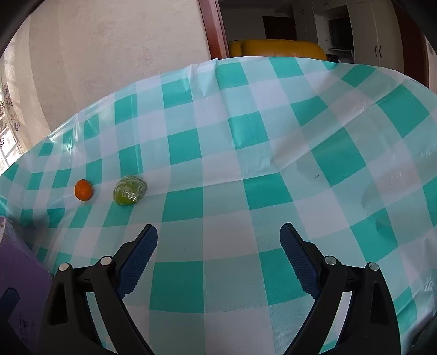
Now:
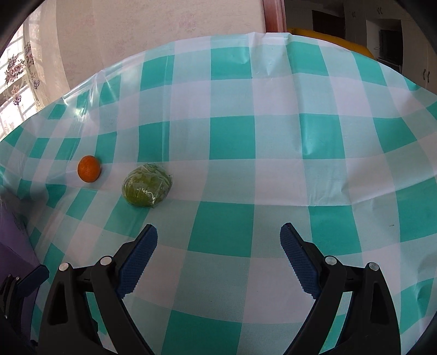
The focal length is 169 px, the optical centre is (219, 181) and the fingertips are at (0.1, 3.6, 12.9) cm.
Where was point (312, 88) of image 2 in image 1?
[236, 97]
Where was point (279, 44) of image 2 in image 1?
[209, 70]
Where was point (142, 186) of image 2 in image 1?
[127, 189]
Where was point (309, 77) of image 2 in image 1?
[233, 90]
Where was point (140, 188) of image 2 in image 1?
[126, 190]
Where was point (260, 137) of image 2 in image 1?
[203, 141]
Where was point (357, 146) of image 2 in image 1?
[278, 128]
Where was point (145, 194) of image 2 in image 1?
[130, 194]
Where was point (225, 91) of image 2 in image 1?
[175, 115]
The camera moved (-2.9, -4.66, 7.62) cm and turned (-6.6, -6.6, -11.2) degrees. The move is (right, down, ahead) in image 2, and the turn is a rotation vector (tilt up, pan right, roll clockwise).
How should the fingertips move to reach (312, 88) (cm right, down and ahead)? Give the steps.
In image 1: (236, 97)
Lens distortion: too large to triangulate
Estimated depth: about 16.6 cm
Right of the camera: about 11.7 cm
Down from the camera: about -11.8 cm
Offset = (right, down, depth) - fingertips = (11.7, -11.8, 16.6) - (0.1, 3.6, 12.9) = (11.6, -15.4, 3.7) cm
Would the fingertips close on that exact spot? no
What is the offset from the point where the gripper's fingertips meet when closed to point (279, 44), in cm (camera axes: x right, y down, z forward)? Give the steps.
In image 1: (209, 70)
Lens distortion: too large to triangulate
Estimated depth: about 16.7 cm
Right of the camera: about 8.4 cm
Down from the camera: about -19.4 cm
Offset = (right, down, depth) - fingertips = (8.4, -19.4, 16.7) - (0.1, 3.6, 12.9) = (8.3, -23.0, 3.8) cm
Would the fingertips close on that exact spot? no
